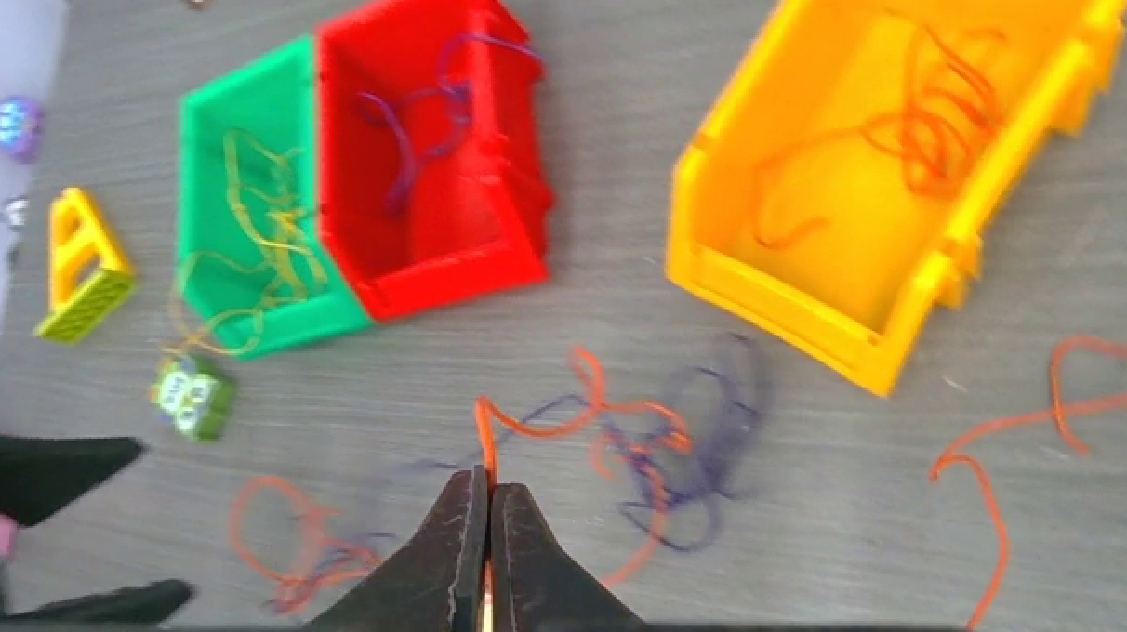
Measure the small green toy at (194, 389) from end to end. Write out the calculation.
True span ~ 5.8 cm
Edge pixels: (178, 432), (206, 360)
Span in the image = sqrt((206 - 178)**2 + (432 - 360)**2) = 77 px
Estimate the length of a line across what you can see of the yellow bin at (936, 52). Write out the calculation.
True span ~ 12.2 cm
Edge pixels: (768, 25), (1014, 179)
Span in the image = sqrt((1014 - 768)**2 + (179 - 25)**2) = 290 px
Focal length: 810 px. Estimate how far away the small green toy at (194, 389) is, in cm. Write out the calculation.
Depth = focal length * true span / span in the image = 810 * 5.8 / 77 = 61.0 cm
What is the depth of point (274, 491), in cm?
56.0
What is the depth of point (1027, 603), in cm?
33.6
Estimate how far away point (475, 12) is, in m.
0.437
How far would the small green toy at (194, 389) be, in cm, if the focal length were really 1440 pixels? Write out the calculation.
Depth = focal length * true span / span in the image = 1440 * 5.8 / 77 = 108.5 cm
